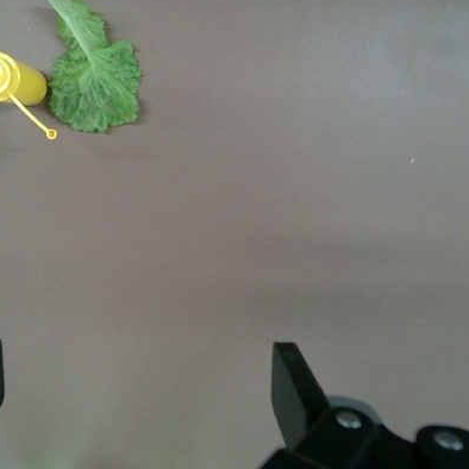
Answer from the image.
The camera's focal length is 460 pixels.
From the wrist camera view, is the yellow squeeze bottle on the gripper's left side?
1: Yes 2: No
1: Yes
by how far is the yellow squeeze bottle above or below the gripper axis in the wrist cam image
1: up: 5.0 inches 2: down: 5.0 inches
1: up: 5.0 inches
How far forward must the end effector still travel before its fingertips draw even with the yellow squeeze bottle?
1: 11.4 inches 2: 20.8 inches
1: 11.4 inches
